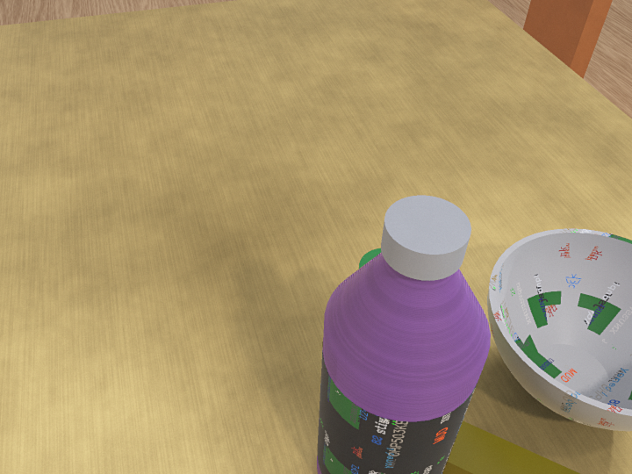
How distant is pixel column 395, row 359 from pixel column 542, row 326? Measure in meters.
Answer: 0.21
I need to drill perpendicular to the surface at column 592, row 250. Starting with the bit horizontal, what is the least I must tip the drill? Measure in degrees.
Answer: 16
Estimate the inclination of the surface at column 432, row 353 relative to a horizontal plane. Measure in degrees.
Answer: 60
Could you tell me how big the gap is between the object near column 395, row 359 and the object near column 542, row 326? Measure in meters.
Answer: 0.04
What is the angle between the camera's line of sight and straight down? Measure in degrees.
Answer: 45
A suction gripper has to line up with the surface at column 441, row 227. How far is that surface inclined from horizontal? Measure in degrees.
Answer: 0
